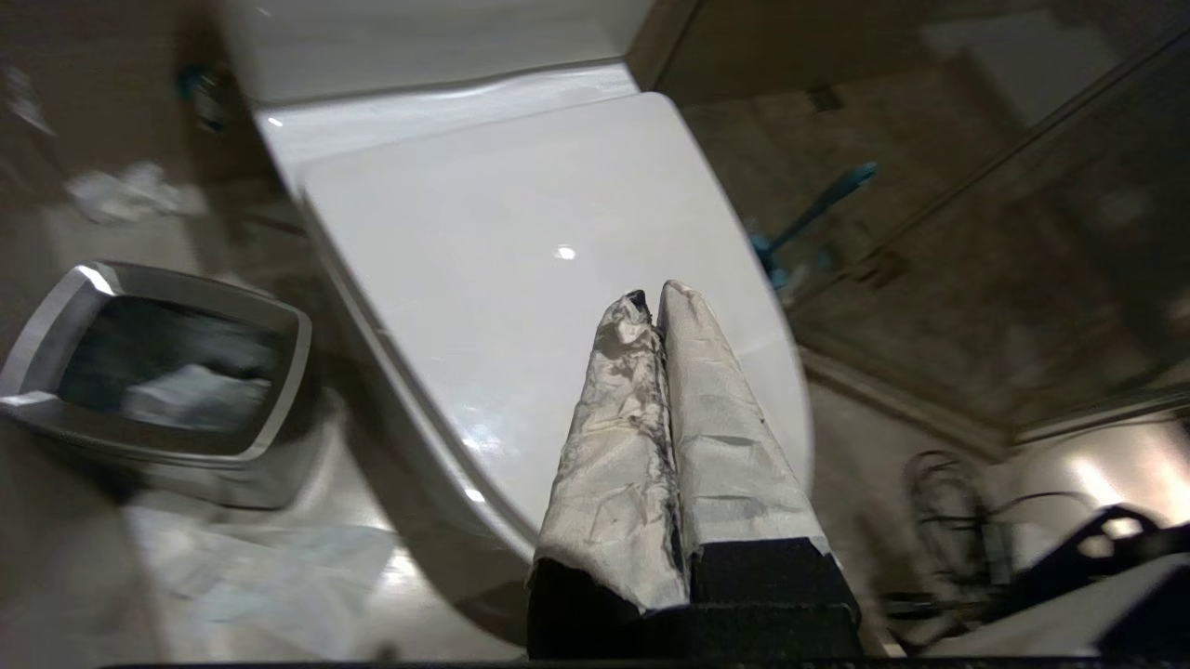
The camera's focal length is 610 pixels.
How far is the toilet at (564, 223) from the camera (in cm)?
61.8
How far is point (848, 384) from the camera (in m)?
1.069
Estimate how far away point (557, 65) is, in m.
0.617
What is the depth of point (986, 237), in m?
0.774
